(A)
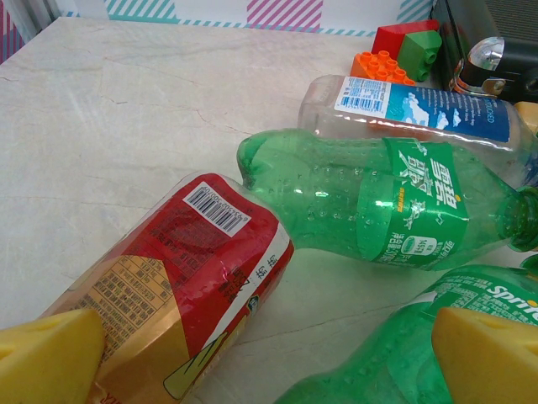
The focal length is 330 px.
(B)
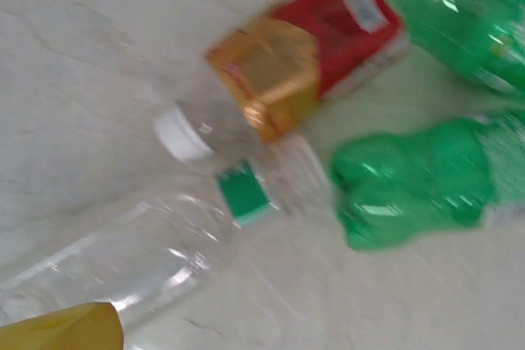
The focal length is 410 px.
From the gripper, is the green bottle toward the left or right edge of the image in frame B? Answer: right
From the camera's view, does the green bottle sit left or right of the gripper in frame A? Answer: right
